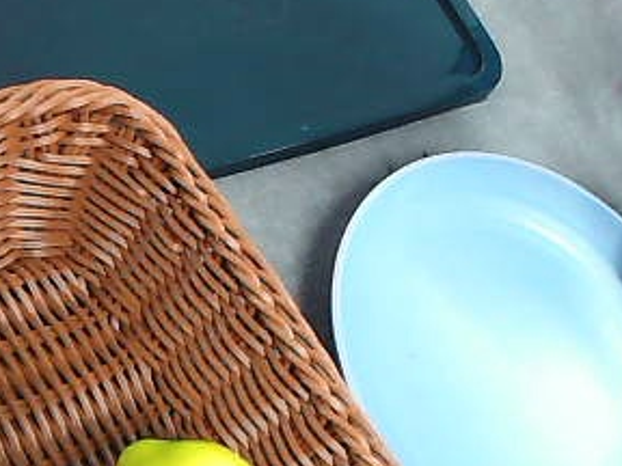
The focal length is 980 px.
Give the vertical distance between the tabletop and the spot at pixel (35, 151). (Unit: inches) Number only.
1.9
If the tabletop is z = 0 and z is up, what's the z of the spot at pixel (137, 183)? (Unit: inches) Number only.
1.9
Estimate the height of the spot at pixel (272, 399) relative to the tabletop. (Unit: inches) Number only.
1.9
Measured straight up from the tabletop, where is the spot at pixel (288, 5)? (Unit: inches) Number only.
0.0
